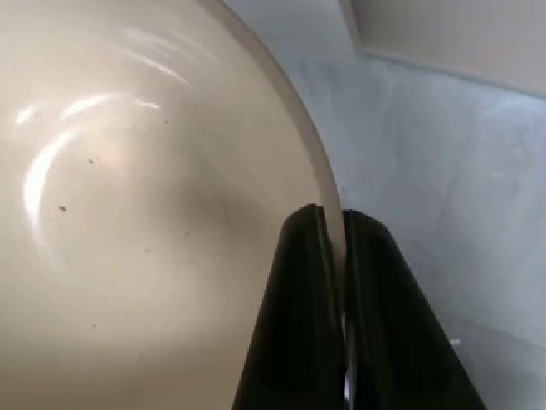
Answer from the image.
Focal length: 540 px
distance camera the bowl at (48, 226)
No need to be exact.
7 in
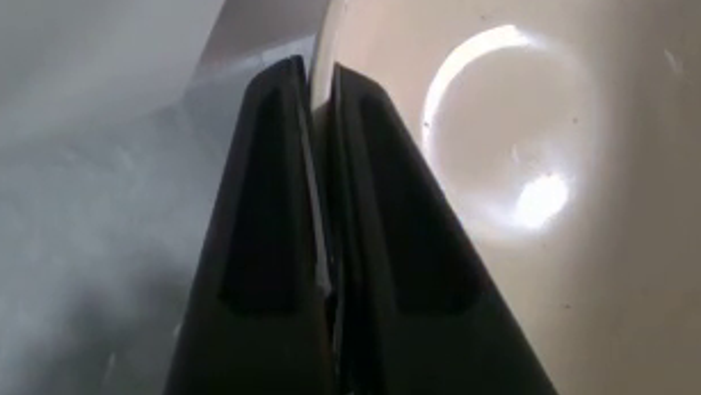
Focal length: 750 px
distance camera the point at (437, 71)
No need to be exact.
7 in
